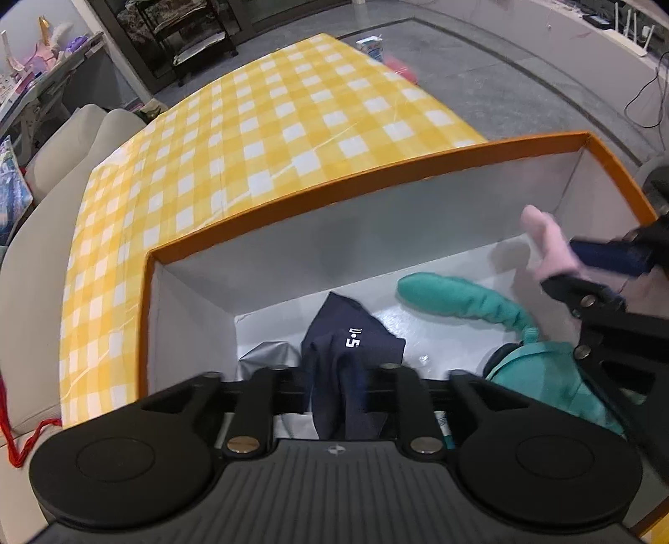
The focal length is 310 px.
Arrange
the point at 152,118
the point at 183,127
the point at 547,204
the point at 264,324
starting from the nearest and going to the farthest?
the point at 547,204, the point at 264,324, the point at 183,127, the point at 152,118

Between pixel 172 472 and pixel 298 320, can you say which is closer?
pixel 172 472

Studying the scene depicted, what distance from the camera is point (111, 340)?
29.1cm

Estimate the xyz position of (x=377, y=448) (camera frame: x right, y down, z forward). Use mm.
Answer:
(8, 35, 58)

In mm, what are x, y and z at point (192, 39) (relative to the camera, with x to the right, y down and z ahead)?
(-972, -1619, 1472)

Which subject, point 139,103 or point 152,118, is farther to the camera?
point 139,103

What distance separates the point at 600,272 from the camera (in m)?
0.110

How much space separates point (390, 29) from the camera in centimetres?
124.5

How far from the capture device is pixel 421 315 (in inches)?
8.94

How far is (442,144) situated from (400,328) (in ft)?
0.650

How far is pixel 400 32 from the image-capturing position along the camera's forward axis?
1207 mm

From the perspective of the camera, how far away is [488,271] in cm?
22.6

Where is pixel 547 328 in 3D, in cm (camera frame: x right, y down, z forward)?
(15.8, 3.7, 19.4)

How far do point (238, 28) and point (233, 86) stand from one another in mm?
1806

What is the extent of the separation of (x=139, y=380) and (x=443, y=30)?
1785 millimetres

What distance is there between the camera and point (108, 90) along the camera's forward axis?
138.7 centimetres

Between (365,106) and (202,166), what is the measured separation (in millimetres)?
225

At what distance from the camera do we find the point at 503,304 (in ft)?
0.628

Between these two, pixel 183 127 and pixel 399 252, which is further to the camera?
pixel 183 127

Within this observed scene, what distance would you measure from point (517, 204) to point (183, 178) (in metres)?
0.394

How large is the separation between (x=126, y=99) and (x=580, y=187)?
2.427 metres

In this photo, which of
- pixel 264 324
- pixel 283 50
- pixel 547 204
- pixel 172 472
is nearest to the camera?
pixel 172 472

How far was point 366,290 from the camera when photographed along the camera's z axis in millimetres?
243
